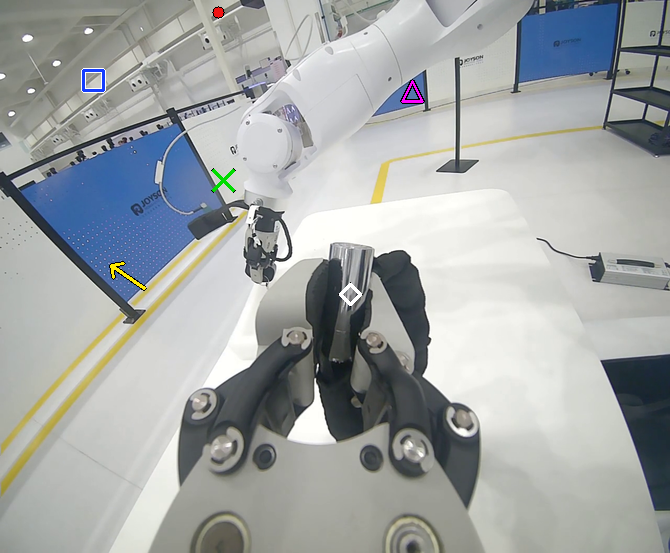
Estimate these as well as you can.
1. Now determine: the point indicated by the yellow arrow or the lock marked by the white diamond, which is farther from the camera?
the point indicated by the yellow arrow
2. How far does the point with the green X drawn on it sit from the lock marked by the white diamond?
~325 centimeters
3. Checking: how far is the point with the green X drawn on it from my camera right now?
~290 centimeters
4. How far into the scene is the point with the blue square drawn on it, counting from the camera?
~412 centimeters
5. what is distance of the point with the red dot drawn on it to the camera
~423 centimeters
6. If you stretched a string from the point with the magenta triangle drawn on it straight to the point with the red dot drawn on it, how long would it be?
~388 centimeters
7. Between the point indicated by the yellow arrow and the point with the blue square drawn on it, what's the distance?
~499 centimeters
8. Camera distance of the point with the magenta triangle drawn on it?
~427 centimeters
